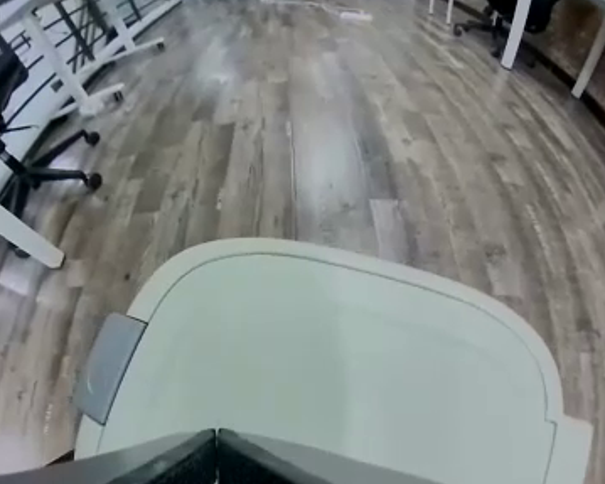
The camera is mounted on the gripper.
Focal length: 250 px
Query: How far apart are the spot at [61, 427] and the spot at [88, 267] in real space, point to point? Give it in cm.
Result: 47.6
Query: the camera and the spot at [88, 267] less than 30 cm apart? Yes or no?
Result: no
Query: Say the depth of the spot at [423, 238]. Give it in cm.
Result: 66.1
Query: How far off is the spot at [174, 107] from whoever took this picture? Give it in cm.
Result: 106.4
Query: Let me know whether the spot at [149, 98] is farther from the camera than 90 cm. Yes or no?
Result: yes
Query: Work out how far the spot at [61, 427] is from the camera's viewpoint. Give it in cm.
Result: 32.0
